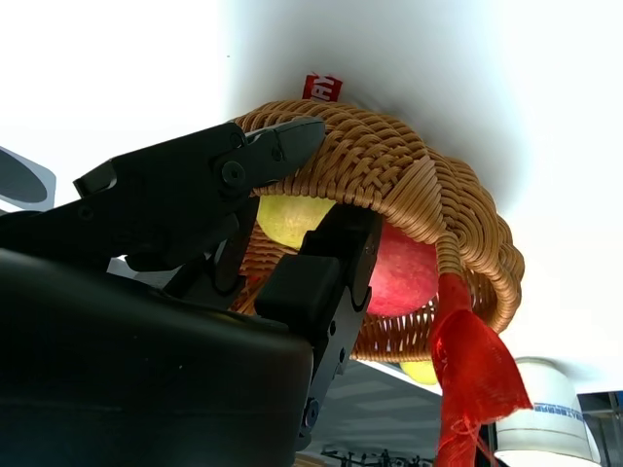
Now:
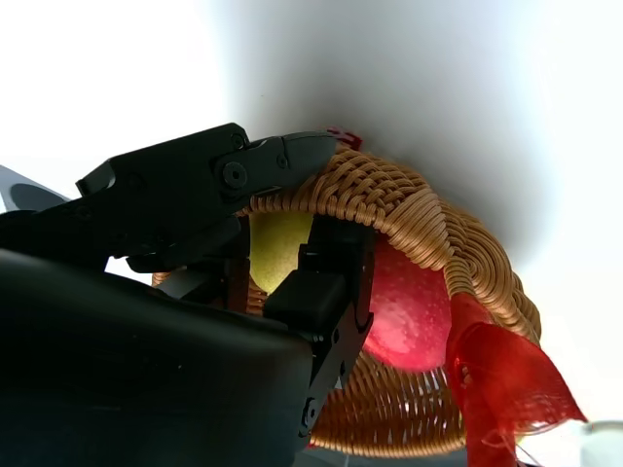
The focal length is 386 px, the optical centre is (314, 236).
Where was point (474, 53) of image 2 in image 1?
[423, 28]
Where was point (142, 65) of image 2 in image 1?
[98, 14]
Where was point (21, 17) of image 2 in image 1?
out of view
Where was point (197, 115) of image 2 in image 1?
[156, 70]
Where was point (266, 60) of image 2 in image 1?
[228, 19]
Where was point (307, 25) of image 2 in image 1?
out of view
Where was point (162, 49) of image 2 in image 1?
out of view
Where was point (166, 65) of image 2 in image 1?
[125, 16]
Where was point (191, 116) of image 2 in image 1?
[150, 70]
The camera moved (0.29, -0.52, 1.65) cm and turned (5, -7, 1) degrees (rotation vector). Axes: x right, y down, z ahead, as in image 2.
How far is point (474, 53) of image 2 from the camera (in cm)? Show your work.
Same point in image 1: (423, 28)
Lens distortion: small
Corrected for the turn = (423, 28) rotated by (-5, 7, -1) degrees = (467, 60)
Disparity in x = 467 - 474 = -7 px, too small to triangulate
Depth by eye ≈ 16.3 cm
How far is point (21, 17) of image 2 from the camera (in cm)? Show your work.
Same point in image 1: out of view, so can't triangulate
Depth by eye ≈ 20.2 cm
